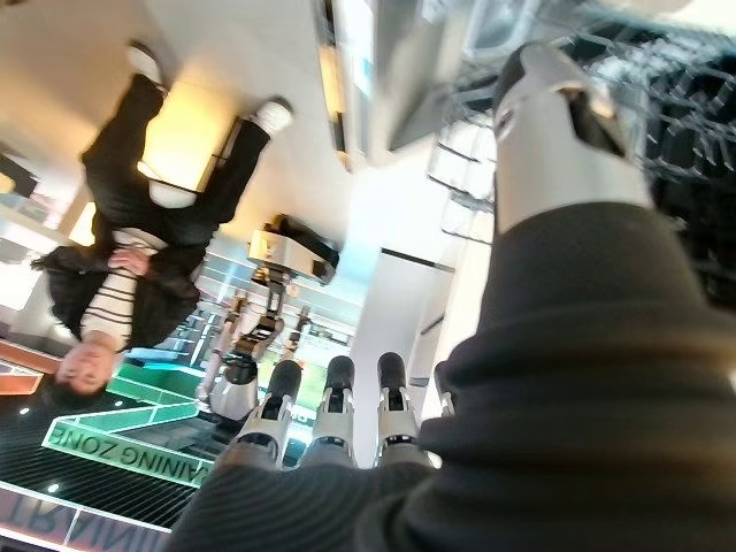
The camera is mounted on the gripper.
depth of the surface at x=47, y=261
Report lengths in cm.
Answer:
121.8
